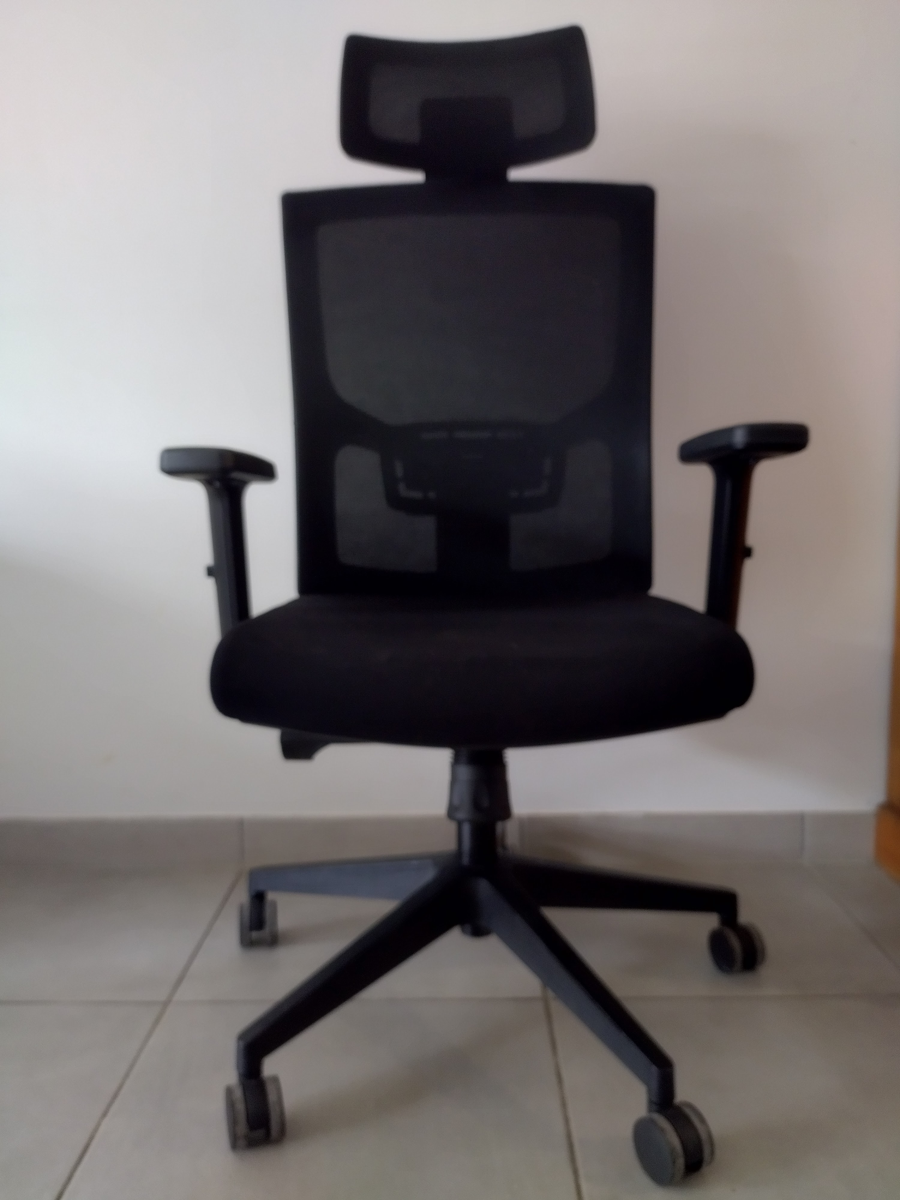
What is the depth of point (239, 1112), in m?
0.749
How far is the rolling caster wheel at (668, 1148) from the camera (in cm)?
72.8
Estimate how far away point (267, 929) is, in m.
1.093
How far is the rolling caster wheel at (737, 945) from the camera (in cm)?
104.2
